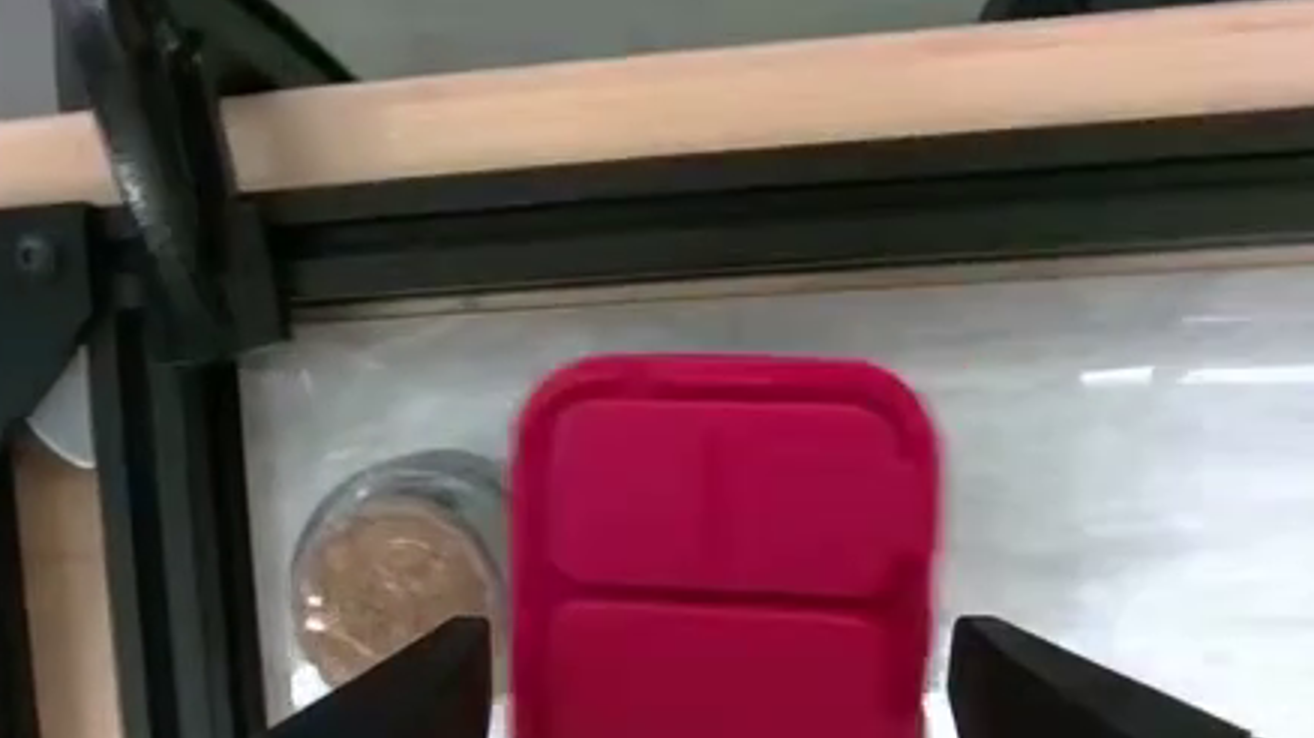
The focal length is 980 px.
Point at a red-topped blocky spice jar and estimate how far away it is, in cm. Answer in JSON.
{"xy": [724, 643], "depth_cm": 10.7}
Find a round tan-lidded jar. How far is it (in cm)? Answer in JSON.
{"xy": [397, 565], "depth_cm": 13.8}
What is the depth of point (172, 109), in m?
0.165
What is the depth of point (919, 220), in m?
0.164
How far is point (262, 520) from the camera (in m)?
0.201
